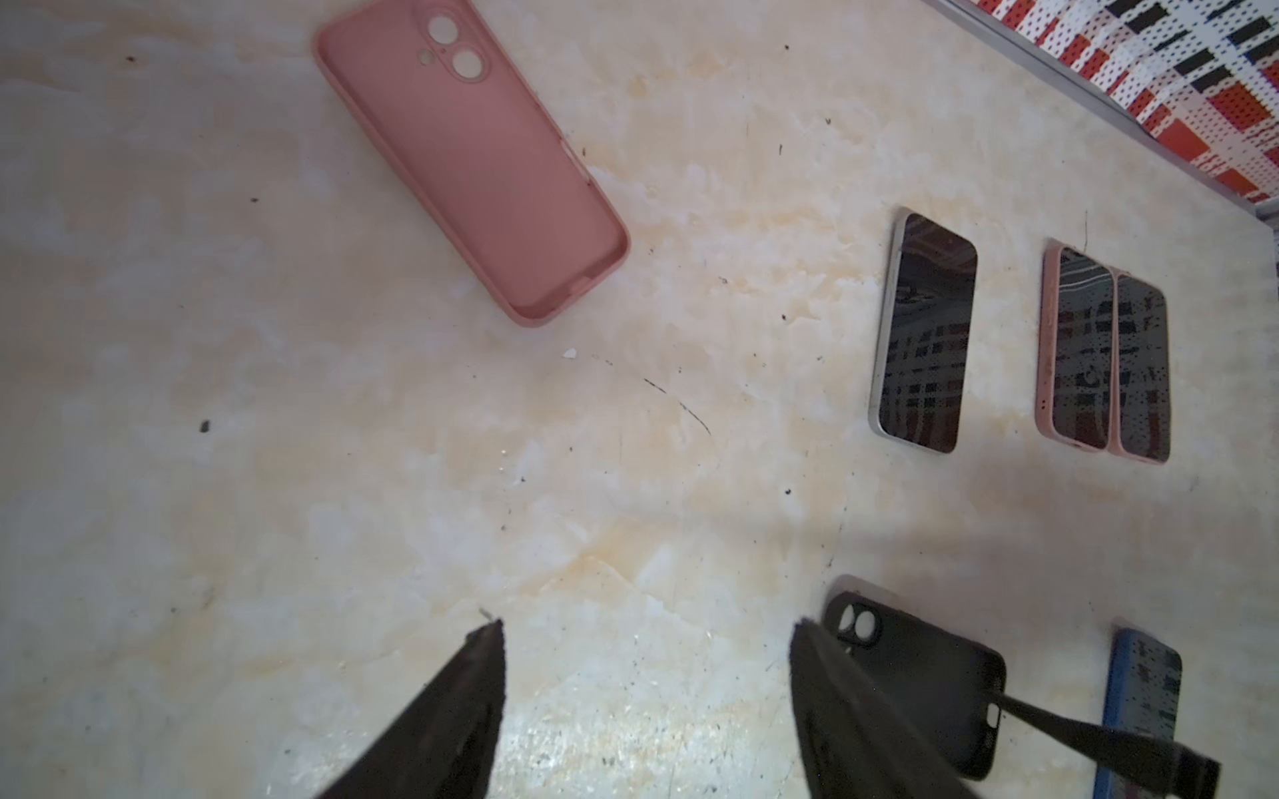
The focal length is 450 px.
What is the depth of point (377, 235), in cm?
20.1
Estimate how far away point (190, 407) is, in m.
0.17
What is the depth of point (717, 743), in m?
0.23
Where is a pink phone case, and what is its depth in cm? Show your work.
Pixel: (463, 131)
Opposite edges: (412, 190), (537, 100)
Span in the image = √((537 - 412)² + (190 - 100)²) = 154 px
Physical span ≈ 7.7 cm
Distance = focal length · physical span / span in the image = 450 · 7.7 / 154 = 22.5 cm
